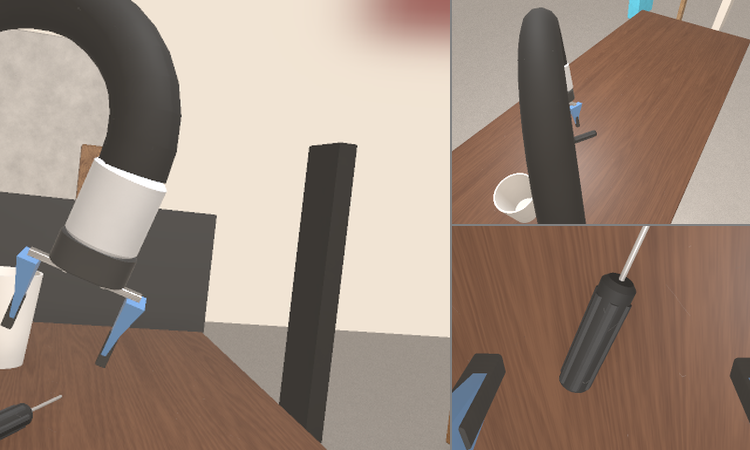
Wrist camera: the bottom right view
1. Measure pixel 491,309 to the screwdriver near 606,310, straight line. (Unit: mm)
96 mm
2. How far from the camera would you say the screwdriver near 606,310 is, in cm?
16.7 cm
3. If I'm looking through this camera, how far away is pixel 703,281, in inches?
6.4 in
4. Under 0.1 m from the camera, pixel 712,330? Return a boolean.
false
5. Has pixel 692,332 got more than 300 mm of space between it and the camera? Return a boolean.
false
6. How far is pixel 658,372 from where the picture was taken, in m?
0.195 m
